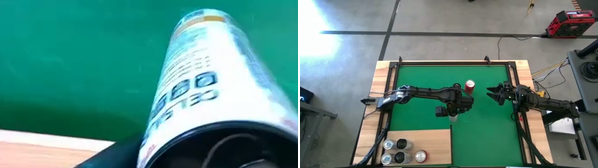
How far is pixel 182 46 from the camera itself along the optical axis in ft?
0.49

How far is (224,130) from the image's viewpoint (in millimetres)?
80

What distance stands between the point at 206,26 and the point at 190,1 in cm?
4.2

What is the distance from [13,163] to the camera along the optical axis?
0.741 ft

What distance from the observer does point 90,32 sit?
22.4 centimetres

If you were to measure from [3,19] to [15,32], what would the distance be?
0.01 metres

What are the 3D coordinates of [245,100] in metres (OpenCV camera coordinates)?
(0.031, 0.005, 0.086)

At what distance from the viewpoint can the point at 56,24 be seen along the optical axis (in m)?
0.22

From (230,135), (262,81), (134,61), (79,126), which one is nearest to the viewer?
(230,135)

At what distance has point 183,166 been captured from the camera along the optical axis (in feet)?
0.28

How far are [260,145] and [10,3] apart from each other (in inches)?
8.23

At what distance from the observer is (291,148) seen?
0.255ft

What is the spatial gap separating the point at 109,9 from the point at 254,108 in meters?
0.16

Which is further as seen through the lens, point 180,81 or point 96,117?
point 96,117

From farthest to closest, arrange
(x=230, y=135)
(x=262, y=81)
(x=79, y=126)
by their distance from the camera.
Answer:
(x=79, y=126)
(x=262, y=81)
(x=230, y=135)

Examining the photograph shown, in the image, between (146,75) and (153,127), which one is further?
(146,75)

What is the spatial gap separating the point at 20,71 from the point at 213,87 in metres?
0.20

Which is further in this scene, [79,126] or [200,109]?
[79,126]

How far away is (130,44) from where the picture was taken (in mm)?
223

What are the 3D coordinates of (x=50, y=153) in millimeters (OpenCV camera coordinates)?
(-72, 52, 218)

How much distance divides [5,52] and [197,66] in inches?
7.18

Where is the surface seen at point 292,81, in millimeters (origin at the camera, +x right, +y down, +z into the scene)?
(121, -2, 219)

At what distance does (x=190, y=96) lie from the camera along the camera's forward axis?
0.308 ft
